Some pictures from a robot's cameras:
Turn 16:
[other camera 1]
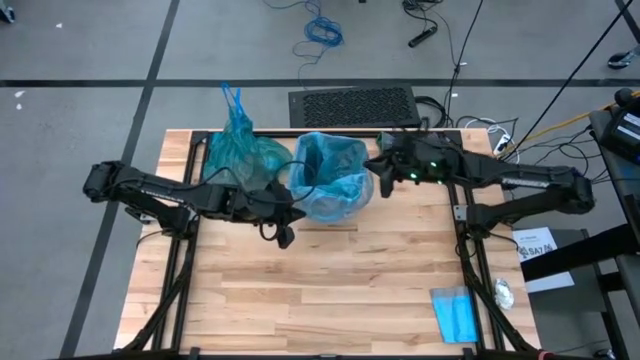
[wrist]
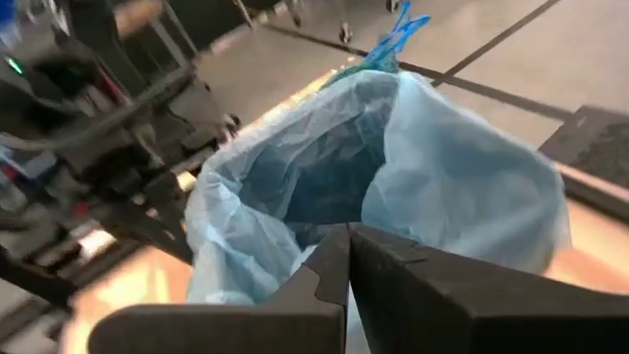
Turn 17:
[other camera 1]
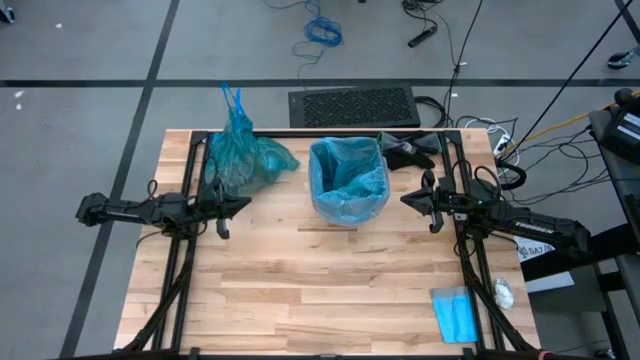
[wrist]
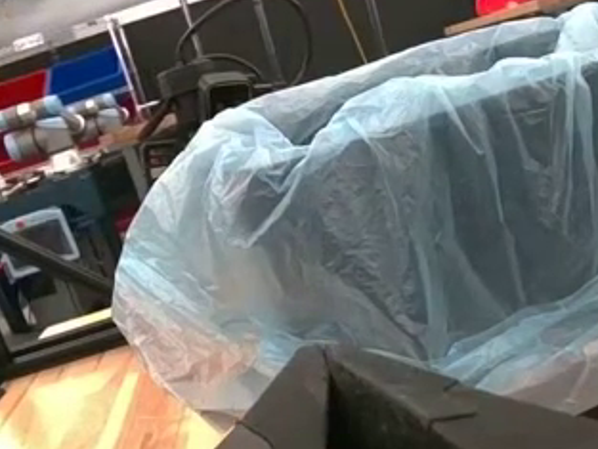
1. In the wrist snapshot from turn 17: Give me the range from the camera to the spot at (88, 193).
The depth is 254 centimeters.
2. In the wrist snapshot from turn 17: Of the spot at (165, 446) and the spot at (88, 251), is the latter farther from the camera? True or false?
True
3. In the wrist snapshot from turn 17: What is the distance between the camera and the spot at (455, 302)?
It's roughly 16 centimeters from the lens.
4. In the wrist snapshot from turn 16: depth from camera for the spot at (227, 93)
Close to 316 centimeters.
